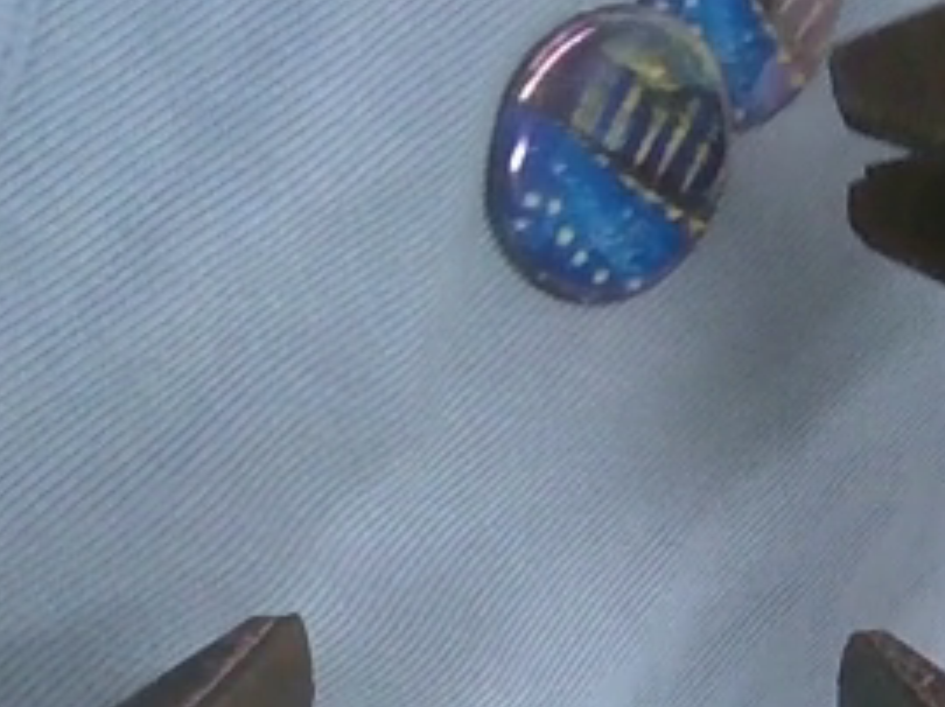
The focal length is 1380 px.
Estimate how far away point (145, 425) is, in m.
0.173
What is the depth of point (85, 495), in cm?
17.0
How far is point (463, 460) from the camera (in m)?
0.205
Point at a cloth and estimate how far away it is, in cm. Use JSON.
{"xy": [5, 36], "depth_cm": 15.4}
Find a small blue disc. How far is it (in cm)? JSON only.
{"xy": [614, 127], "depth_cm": 20.1}
